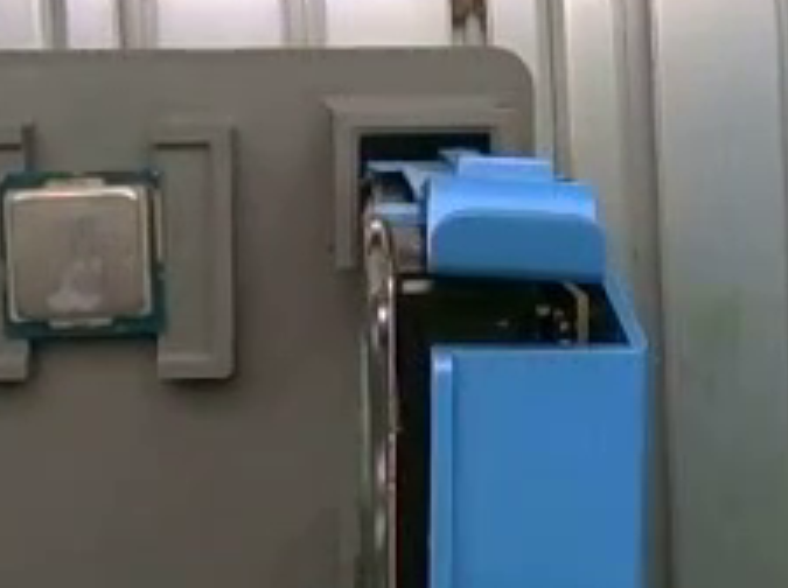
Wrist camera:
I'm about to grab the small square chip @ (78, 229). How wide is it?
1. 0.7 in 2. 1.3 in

2.

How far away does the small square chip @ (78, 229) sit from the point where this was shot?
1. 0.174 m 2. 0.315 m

2.

